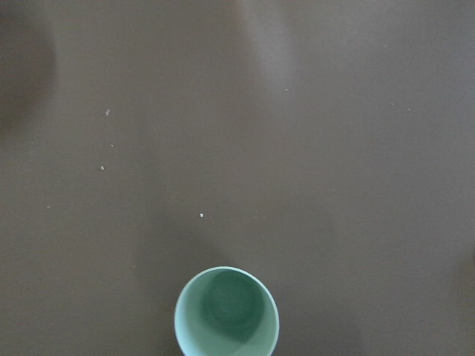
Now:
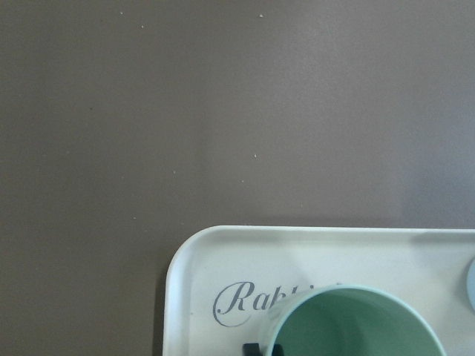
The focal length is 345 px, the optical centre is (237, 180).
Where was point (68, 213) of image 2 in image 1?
[409, 245]
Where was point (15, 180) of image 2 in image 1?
[371, 231]
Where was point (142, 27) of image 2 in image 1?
[410, 110]
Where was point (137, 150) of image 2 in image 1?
[437, 195]
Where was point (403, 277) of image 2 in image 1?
out of view
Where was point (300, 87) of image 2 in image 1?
out of view
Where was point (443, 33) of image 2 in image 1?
out of view
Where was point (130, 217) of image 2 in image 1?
[447, 239]
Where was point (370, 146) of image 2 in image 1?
out of view
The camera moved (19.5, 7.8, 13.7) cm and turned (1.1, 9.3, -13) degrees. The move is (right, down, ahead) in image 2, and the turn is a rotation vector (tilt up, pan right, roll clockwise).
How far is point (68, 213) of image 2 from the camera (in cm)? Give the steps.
Match in image 1: (409, 245)
Lens distortion: small
Corrected for the turn = (409, 245) rotated by (-1.1, -9.3, 13) degrees = (327, 277)
Parallax in x = 327 − 68 = 259 px
Pixels from centre = 327 − 237 = 90 px
Depth = (focal length × move right − pixels from centre × move ahead) ÷ parallax = (345 × 19.5 − 90 × 13.7) ÷ 259 = (6727.5 − 1233) ÷ 259 = 5494.5 ÷ 259 = 21.2 cm
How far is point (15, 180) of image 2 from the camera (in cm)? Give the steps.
Match in image 1: (371, 231)
Lens distortion: small
Corrected for the turn = (371, 231) rotated by (-1.1, -9.3, 13) degrees = (296, 257)
Parallax in x = 296 − 15 = 281 px
Pixels from centre = 296 − 237 = 59 px
Depth = (focal length × move right − pixels from centre × move ahead) ÷ parallax = (345 × 19.5 − 59 × 13.7) ÷ 281 = (6727.5 − 808.3) ÷ 281 = 5919.2 ÷ 281 = 21.1 cm
